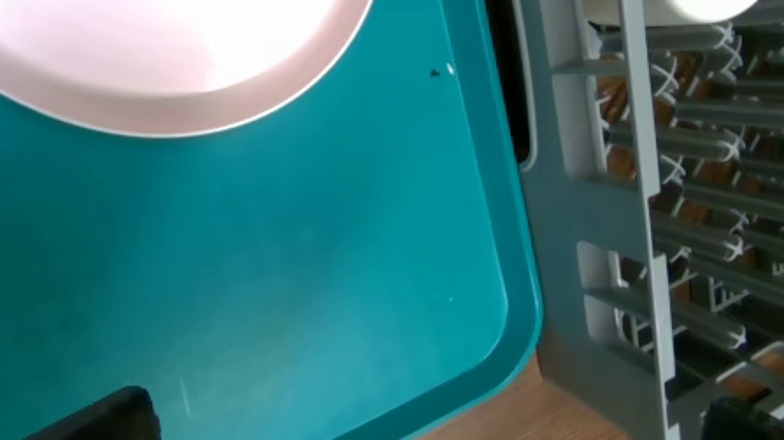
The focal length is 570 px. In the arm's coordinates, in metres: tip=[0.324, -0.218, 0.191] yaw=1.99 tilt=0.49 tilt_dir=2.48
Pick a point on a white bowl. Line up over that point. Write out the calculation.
White bowl: at (151, 14)
Where the gripper would land: (254, 199)
Offset right in the picture ~ -0.036 m
Offset up in the picture ~ 0.081 m
Picture right, in the arm's axes = (cos(yaw), sin(yaw)) = (cos(1.99), sin(1.99)) = (-0.407, 0.913)
Picture up, in the arm's axes = (-sin(yaw), cos(yaw)) = (-0.913, -0.407)
Move = offset right * picture right + offset up * picture up = -0.036 * (-0.407, 0.913) + 0.081 * (-0.913, -0.407) = (-0.059, -0.066) m
Goal = tip + move = (0.324, -0.218) + (-0.059, -0.066) = (0.265, -0.284) m
Distance to move = sqrt((-0.059)**2 + (-0.066)**2) = 0.089 m
Already lined up (within 0.02 m)? 0.089 >= 0.02, so no
